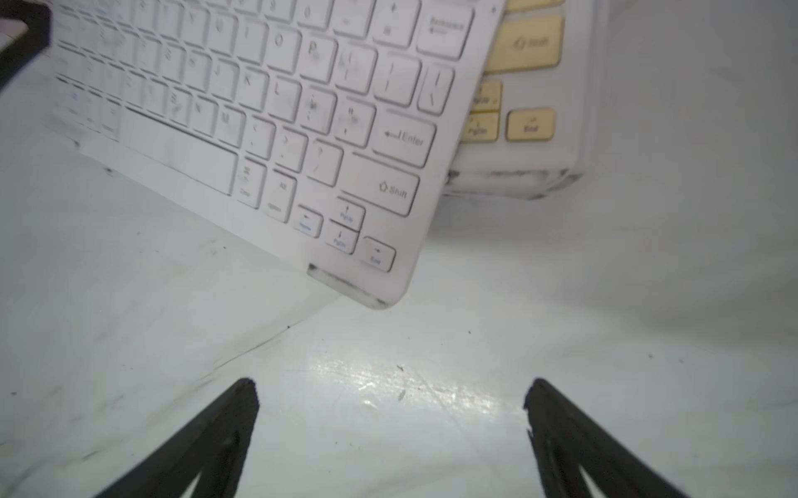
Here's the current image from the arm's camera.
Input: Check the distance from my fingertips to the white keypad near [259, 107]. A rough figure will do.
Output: Measured from the fingertips, the white keypad near [259, 107] is 122 mm away.
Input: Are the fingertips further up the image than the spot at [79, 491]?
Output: Yes.
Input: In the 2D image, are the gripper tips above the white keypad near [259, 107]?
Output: No.
